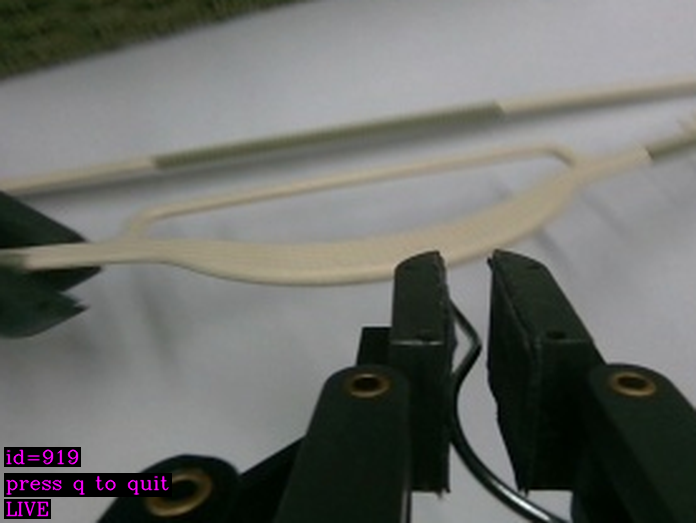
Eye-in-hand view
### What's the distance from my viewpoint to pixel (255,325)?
7.7 inches

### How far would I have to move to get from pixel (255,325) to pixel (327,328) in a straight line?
1.0 inches

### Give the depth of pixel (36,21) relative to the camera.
10.0 inches

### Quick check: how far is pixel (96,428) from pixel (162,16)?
7.7 inches

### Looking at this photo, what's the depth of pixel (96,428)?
7.1 inches

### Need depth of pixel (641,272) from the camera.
8.0 inches

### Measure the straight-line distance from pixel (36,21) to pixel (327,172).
5.6 inches

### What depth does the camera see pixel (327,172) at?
9.2 inches

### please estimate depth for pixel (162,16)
10.8 inches

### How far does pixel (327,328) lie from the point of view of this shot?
7.7 inches

